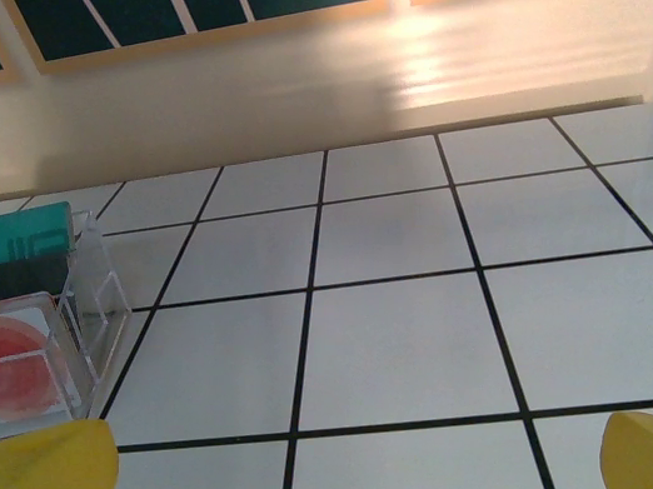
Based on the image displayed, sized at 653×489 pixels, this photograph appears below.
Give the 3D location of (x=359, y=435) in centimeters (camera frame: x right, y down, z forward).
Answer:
(1.4, 8.2, 20.9)

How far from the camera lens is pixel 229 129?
494 millimetres

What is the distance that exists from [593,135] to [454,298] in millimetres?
220

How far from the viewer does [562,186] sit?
0.337m

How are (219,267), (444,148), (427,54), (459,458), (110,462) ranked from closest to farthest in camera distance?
1. (110,462)
2. (459,458)
3. (219,267)
4. (444,148)
5. (427,54)

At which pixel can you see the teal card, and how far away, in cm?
(6,253), 28.6 cm

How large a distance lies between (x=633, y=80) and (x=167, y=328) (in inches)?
17.94

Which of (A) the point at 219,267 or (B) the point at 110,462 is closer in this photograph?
(B) the point at 110,462

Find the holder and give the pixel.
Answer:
[98, 290]

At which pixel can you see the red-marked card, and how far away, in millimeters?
[1,369], 230 millimeters

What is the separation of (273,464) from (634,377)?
0.159m

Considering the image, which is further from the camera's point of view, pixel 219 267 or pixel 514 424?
pixel 219 267

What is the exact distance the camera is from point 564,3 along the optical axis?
0.418m

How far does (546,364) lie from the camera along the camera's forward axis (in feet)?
0.720

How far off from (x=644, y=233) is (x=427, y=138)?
20.6 centimetres

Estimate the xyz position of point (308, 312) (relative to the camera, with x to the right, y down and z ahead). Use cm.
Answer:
(-1.0, 3.9, 28.1)

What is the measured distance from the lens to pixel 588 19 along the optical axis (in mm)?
424

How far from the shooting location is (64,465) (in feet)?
0.260

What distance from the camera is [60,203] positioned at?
29.2 centimetres

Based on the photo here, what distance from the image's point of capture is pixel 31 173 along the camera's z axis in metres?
0.531
